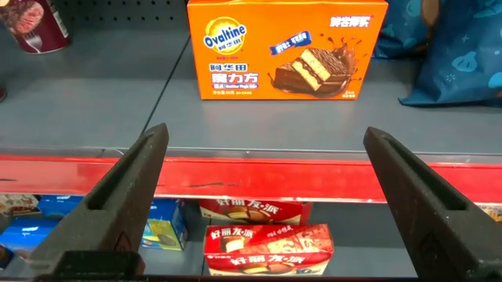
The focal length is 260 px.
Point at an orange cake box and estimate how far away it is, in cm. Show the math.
Position in the image: (286, 48)
Opposite edges: (194, 49), (372, 49)
Apparent size = 372 - 194 = 178 px
Real size ≈ 18.2 cm
Distance = focal length · real size / apparent size = 260 · 18.2 / 178 = 26.6 cm
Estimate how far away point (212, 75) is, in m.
0.287
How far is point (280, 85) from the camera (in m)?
0.289
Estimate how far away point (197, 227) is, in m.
0.562
